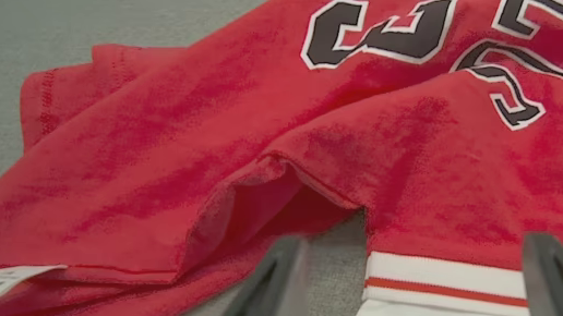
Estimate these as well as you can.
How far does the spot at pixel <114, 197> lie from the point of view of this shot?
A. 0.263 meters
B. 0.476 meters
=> A
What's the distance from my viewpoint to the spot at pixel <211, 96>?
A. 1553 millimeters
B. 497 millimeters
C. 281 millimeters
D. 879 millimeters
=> C
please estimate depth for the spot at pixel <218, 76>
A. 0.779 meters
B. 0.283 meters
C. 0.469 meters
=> B
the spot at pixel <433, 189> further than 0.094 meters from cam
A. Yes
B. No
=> A
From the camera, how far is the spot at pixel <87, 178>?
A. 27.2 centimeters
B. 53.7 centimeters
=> A
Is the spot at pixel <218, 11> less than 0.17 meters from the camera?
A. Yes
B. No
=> B
